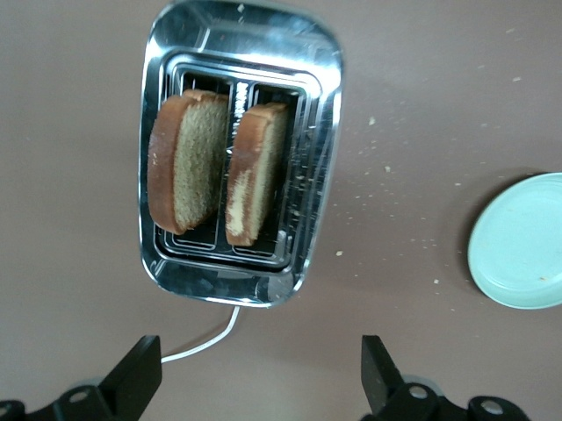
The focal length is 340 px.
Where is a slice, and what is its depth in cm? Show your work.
Pixel: (188, 136)
Opposite edges: (176, 233), (194, 91)
Size in pixels = sqrt((194 - 176)^2 + (233 - 91)^2) = 143 px
Actual size ≈ 10.4 cm
Depth = focal length * actual size / size in pixels = 340 * 10.4 / 143 = 24.7 cm
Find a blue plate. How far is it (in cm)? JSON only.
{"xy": [515, 239], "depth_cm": 46.9}
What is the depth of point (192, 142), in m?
0.243
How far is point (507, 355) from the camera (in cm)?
53.5
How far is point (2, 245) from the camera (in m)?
0.490
